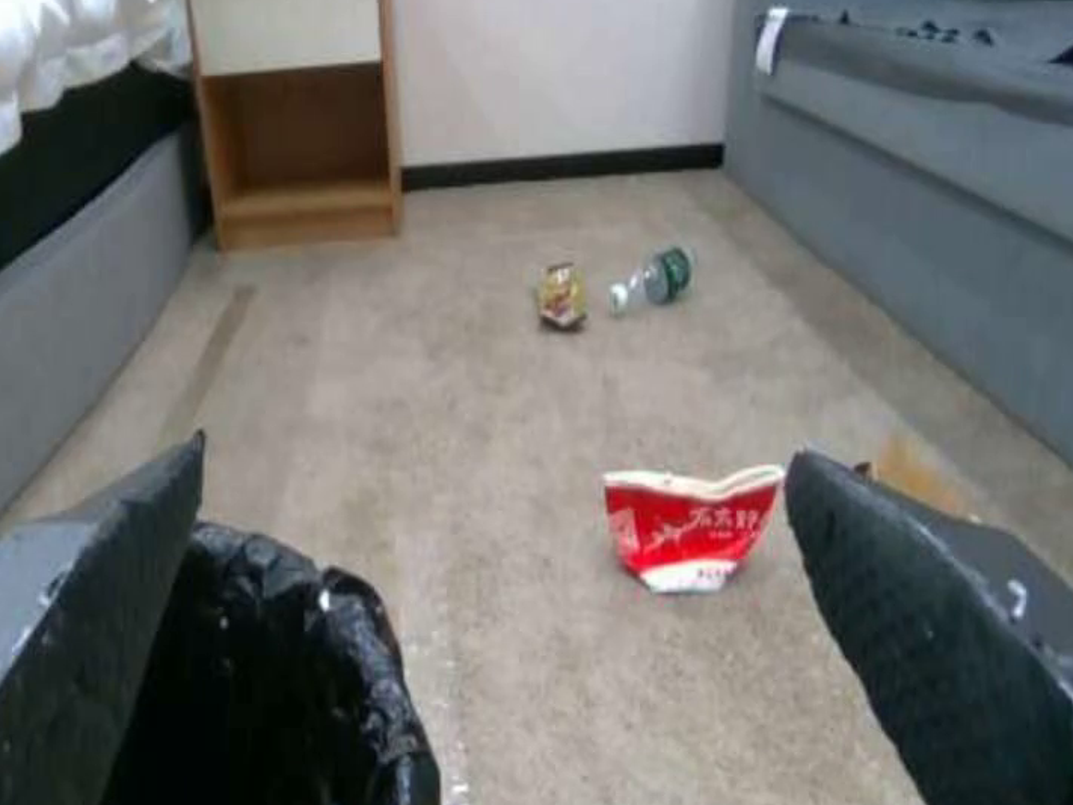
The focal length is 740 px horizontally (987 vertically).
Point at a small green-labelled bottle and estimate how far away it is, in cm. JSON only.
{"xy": [652, 280], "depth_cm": 122.1}
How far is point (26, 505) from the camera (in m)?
0.886
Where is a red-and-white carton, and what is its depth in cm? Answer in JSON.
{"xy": [690, 526], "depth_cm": 70.4}
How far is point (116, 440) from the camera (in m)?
1.003
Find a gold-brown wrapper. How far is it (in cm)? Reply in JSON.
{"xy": [560, 296], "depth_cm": 125.5}
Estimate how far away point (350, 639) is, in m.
0.254
